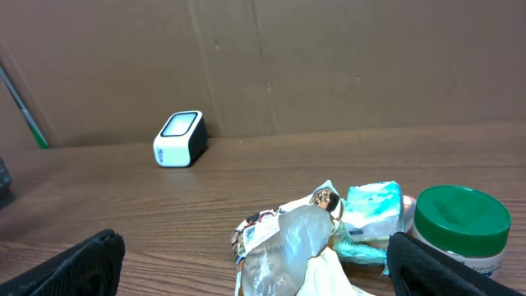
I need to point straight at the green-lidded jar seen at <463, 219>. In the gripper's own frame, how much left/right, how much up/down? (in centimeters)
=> 16.4 centimeters right; 7.1 centimeters down
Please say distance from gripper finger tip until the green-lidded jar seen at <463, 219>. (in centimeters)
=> 20.5 centimeters
